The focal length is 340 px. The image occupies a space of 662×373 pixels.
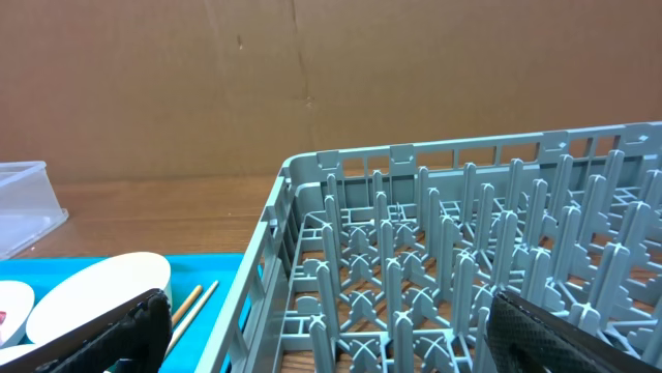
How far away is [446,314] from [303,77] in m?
0.429

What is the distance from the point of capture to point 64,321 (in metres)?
0.301

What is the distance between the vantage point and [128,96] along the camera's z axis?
0.640 m

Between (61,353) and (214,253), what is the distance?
0.405 metres

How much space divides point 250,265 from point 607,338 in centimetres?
28.3

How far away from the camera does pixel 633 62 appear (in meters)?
0.495

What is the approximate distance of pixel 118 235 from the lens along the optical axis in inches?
20.31

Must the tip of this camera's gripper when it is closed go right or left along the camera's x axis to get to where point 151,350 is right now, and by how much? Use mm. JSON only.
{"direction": "left", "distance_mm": 45}

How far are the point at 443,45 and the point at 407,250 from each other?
1.082 feet

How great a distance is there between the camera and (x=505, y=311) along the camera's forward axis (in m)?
0.087

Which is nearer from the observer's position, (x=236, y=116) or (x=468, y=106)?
(x=468, y=106)

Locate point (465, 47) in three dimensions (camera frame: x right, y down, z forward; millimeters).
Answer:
(214, -213, 516)

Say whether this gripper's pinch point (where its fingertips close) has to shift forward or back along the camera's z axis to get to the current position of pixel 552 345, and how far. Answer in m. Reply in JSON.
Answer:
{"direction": "back", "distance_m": 0.026}

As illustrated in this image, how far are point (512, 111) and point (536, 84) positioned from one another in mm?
51

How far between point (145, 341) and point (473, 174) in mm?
391

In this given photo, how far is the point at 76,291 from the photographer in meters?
0.332

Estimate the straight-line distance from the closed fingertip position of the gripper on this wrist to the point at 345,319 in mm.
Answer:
241

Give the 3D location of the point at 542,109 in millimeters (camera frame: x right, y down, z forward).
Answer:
(348, -122, 539)

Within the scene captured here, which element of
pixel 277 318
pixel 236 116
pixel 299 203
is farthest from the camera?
pixel 236 116

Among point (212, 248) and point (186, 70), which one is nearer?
point (212, 248)

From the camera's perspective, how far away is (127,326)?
2.98 inches

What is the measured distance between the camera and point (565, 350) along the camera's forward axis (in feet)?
0.214

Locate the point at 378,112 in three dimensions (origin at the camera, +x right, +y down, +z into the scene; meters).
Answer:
(0.087, -0.125, 0.580)

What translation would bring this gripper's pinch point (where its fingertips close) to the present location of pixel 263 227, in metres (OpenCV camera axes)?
(-0.057, 0.003, 0.202)

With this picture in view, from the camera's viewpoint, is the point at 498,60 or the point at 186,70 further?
the point at 186,70

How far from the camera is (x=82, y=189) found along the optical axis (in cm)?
71.5

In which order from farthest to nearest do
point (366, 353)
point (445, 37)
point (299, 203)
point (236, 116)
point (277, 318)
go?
point (236, 116) > point (445, 37) > point (299, 203) > point (277, 318) > point (366, 353)
